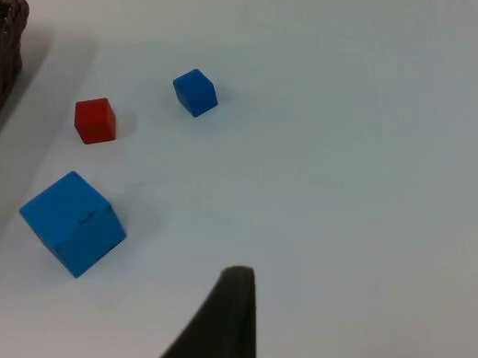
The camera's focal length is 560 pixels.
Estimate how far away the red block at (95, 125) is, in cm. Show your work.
Actual span: about 3.9 cm
Edge pixels: (91, 100), (98, 142)
Apparent span = sqrt((98 - 91)^2 + (142 - 100)^2) = 43 px
Distance = focal length * actual span / apparent span = 560 * 3.9 / 43 = 50.8 cm
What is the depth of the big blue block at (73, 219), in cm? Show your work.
Actual span: about 6.6 cm
Edge pixels: (48, 189), (103, 255)
Apparent span = sqrt((103 - 48)^2 + (255 - 189)^2) = 86 px
Distance = focal length * actual span / apparent span = 560 * 6.6 / 86 = 43.0 cm
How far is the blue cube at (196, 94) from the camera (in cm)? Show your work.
Actual span: about 4.0 cm
Edge pixels: (185, 74), (206, 111)
Apparent span = sqrt((206 - 185)^2 + (111 - 74)^2) = 43 px
Distance = focal length * actual span / apparent span = 560 * 4.0 / 43 = 52.1 cm
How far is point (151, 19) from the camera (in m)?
0.647
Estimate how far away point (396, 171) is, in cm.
48.5
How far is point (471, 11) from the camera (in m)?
0.622
